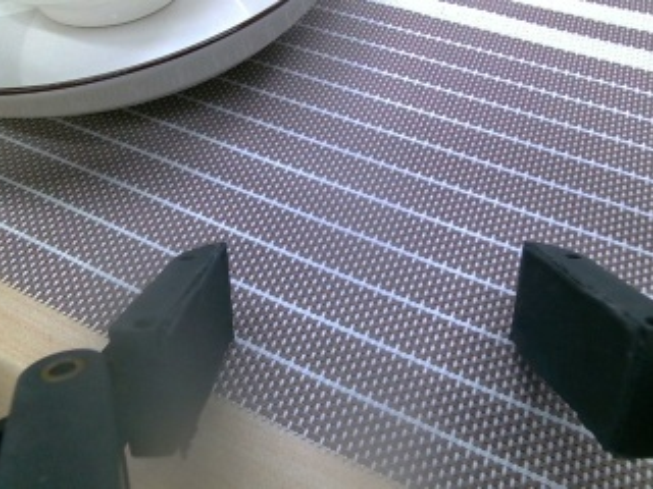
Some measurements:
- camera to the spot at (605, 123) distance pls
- Its depth is about 0.138m.
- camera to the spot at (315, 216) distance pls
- Its depth is about 0.123m.
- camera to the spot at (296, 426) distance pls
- Its depth is about 0.096m.
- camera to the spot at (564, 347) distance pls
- Its depth is about 0.075m.
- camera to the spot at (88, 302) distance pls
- Its depth is about 0.112m.
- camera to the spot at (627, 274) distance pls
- Its depth is about 0.112m.
